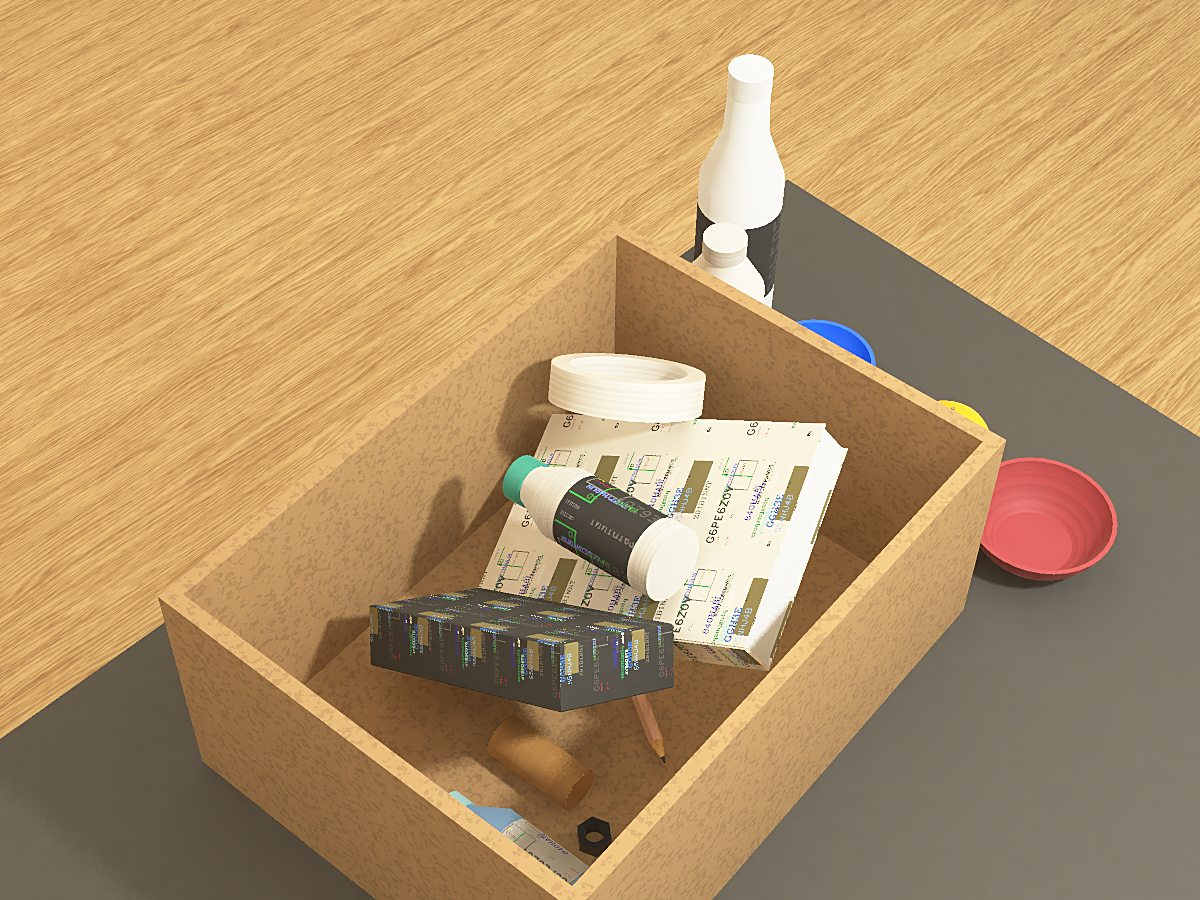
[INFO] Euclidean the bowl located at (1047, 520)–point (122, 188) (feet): 6
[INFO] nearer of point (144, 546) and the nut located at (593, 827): nut located at (593, 827)
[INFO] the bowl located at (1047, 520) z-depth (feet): 4
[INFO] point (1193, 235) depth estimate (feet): 9
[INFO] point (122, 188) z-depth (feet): 10
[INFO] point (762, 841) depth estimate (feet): 4
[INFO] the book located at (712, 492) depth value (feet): 4
